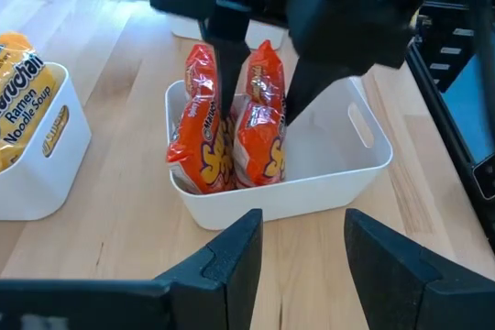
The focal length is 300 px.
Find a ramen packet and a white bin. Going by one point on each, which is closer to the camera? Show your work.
Ramen packet: pixel (18, 83), depth ≈ 24.1 cm
White bin: pixel (336, 164), depth ≈ 36.2 cm
Depths: 24.1 < 36.2
Closer to the camera: ramen packet
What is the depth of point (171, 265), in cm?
27.2
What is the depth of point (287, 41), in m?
0.49
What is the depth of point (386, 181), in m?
0.36
